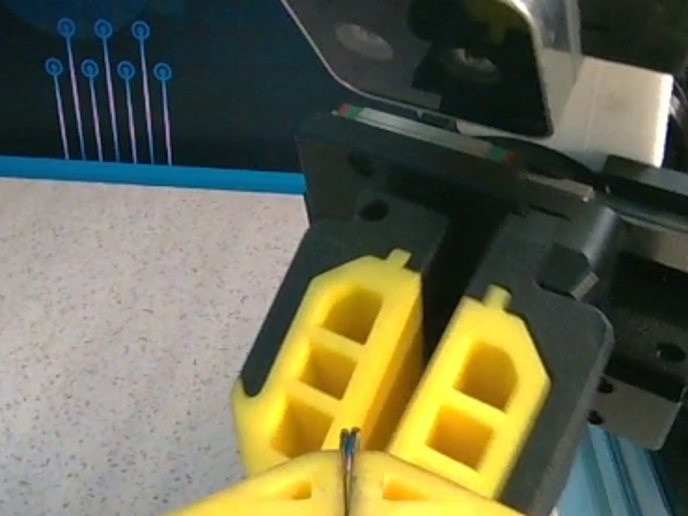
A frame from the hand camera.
Estimate the camera's range to the surface at [213, 459]. Report lengths in centimetres.
Answer: Seen from the camera, the surface at [213, 459] lies at a depth of 37.8 centimeters.
Compute the depth of the surface at [278, 196] in camera coordinates. Report lengths in centimetres.
Answer: The surface at [278, 196] appears at a camera distance of 65.7 centimeters.
How far apart are the surface at [213, 459] and the surface at [660, 332] in real space, point to point (centimetres)?
Answer: The segment joining the surface at [213, 459] and the surface at [660, 332] has a length of 28.0 centimeters.
